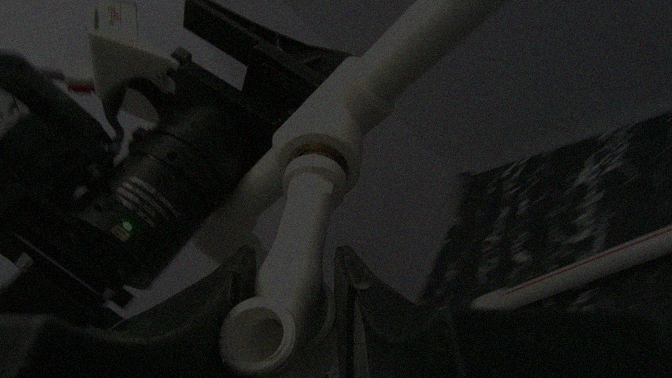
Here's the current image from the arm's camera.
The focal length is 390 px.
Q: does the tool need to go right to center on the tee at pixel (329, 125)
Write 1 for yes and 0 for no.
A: 1
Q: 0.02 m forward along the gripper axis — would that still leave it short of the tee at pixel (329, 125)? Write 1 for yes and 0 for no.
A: 1
